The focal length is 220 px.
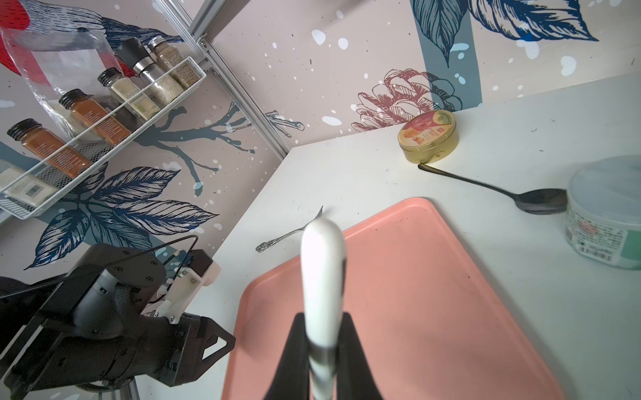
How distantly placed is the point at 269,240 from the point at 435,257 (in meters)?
0.362

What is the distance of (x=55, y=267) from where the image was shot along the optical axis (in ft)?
1.559

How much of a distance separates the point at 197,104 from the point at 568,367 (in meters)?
0.849

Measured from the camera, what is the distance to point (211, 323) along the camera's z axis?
1.006 feet

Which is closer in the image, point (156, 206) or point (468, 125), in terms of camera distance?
point (468, 125)

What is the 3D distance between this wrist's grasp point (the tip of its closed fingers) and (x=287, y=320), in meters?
0.296

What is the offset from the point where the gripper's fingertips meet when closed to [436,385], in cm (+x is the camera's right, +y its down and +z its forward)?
(11.0, 11.8, 12.2)

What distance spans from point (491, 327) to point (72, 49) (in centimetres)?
82.7

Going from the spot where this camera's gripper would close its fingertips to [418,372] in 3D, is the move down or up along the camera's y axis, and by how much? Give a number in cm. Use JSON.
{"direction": "down", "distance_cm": 11.6}

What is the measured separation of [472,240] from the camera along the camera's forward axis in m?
0.286

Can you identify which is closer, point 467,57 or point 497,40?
point 497,40

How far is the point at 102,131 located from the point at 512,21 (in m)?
0.761

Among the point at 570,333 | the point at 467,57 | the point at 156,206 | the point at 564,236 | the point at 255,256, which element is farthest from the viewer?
the point at 156,206

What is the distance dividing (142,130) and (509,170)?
2.383 ft

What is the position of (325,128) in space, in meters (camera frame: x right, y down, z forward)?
(0.011, -0.203, 0.700)

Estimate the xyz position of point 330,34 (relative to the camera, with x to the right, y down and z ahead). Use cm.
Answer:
(2.0, -34.2, 50.3)

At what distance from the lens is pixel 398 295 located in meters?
0.290

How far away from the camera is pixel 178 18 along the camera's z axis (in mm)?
600

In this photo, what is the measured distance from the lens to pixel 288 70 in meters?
0.618

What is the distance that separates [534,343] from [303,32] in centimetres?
62.8

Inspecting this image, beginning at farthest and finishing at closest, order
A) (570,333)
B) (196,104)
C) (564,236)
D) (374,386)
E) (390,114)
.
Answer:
(196,104), (390,114), (564,236), (570,333), (374,386)

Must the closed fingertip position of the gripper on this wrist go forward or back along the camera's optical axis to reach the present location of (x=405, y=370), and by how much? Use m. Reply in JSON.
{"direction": "forward", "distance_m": 0.142}

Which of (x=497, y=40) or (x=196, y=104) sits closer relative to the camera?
(x=497, y=40)

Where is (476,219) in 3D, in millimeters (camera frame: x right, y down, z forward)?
(206, 27, 299)

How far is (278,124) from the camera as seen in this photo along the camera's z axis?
794 millimetres

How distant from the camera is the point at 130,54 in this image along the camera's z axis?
1.595 ft

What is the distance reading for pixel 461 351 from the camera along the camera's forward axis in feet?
0.731
